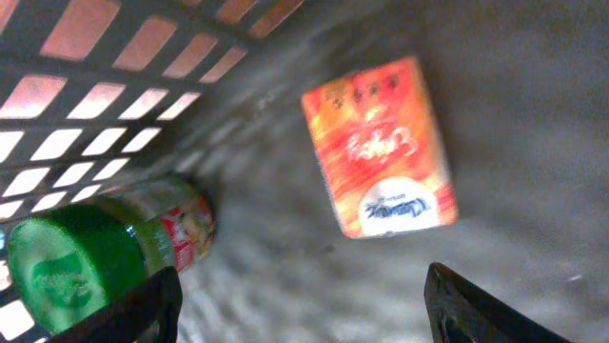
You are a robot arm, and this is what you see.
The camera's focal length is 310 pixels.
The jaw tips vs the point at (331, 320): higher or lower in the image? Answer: higher
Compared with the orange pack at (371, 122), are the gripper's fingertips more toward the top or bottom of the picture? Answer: bottom
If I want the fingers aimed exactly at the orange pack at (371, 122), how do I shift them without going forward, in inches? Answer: 1.2 to the right; 1.2 up
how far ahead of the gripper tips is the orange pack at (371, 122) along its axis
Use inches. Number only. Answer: 2.7
